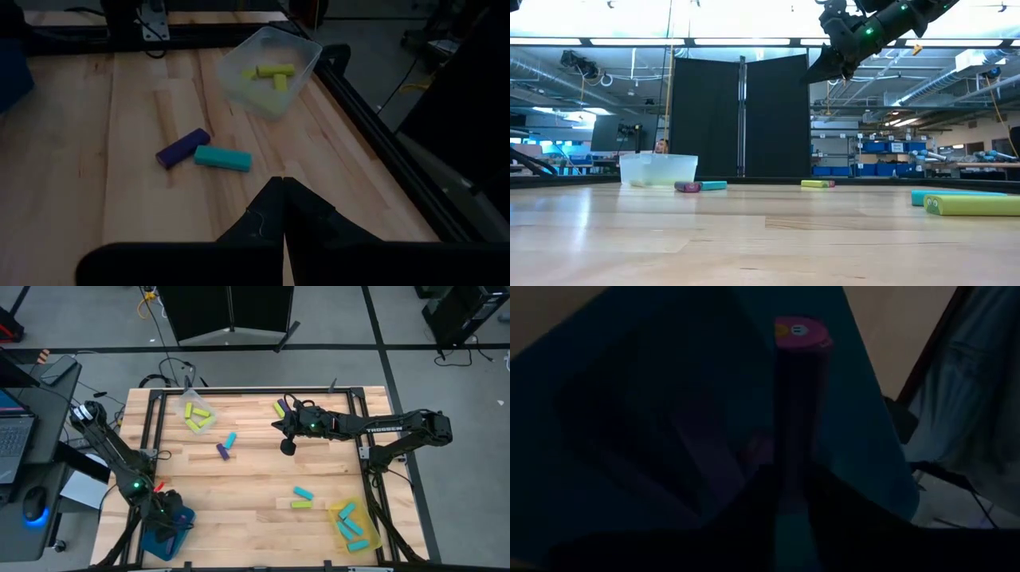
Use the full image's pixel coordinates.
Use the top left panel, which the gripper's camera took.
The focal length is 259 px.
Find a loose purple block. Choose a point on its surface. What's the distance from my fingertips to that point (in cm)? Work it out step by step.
Where the fingertips would meet: pixel (281, 188), depth: about 10.9 cm
Loose purple block: pixel (182, 148), depth: about 34.7 cm
Forward = object depth - fingertip depth = 34.7 - 10.9 = 23.8 cm
Right of the fingertips: about -11.0 cm
Down from the fingertips: about -1.3 cm
Total distance = sqrt(forward^2 + right^2 + down^2) = sqrt(23.8^2 + (-11.0)^2 + (-1.3)^2) = 26.3 cm
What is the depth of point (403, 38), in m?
2.65
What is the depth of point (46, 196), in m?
0.29
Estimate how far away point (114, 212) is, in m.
0.29
